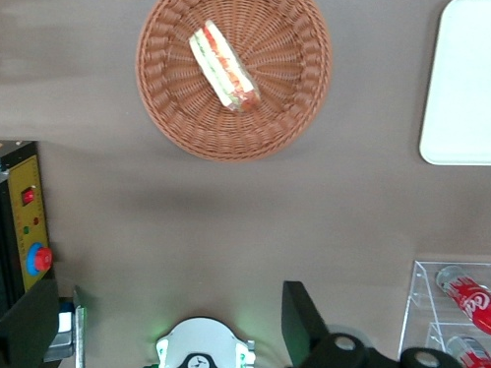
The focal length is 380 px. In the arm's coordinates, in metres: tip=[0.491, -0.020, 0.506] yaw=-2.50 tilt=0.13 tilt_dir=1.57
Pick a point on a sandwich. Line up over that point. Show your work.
Sandwich: pixel (223, 66)
Spot straight below the gripper: (214, 117)
Error right in the image ≈ 0.016 m
Error up in the image ≈ 0.084 m
Image right, in the arm's axes = (cos(yaw), sin(yaw)) = (cos(-2.50), sin(-2.50)) = (-0.801, -0.598)
Image up, in the arm's axes = (-sin(yaw), cos(yaw)) = (0.598, -0.801)
Move = error right · image right + error up · image up = 0.016 · (-0.801, -0.598) + 0.084 · (0.598, -0.801) = (0.037, -0.077) m
New position = tip + move = (0.491, -0.020) + (0.037, -0.077) = (0.528, -0.097) m
Length of the move = √(0.037² + (-0.077)²) = 0.085 m
Already lined up (within 0.02 m)? 0.085 ≥ 0.02, so no
